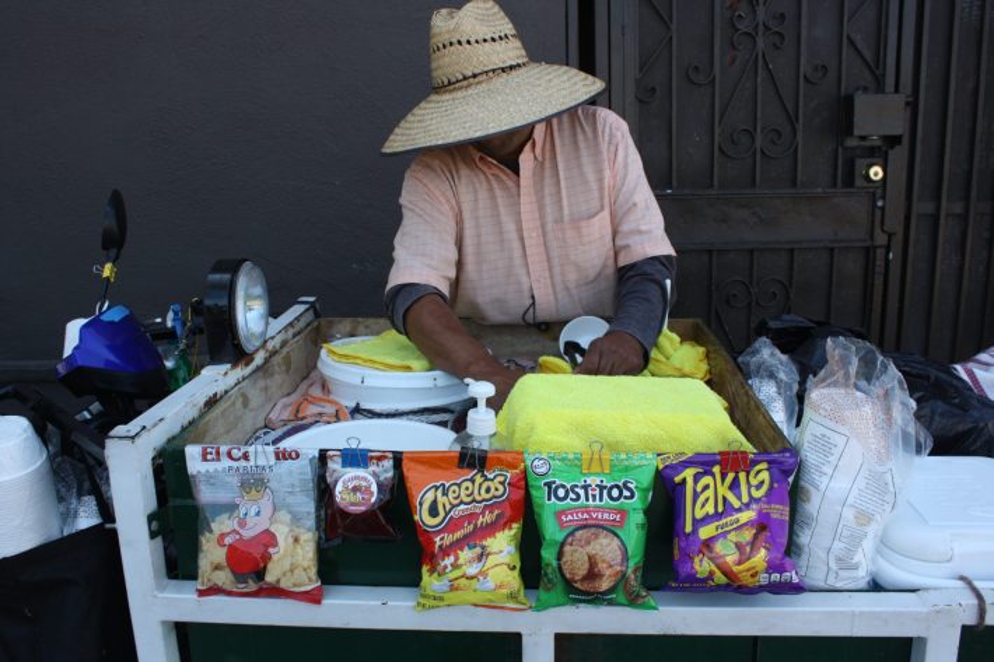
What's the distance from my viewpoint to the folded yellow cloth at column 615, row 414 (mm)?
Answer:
Around 1756 millimeters.
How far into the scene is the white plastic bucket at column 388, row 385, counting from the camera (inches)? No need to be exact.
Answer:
Around 87 inches.
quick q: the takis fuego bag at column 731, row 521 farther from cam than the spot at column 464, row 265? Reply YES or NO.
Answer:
NO.
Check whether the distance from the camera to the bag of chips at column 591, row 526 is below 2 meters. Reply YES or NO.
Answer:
YES.
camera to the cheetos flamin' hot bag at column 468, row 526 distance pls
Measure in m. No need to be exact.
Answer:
Around 1.64 meters.
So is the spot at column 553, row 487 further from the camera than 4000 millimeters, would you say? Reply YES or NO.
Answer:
NO.
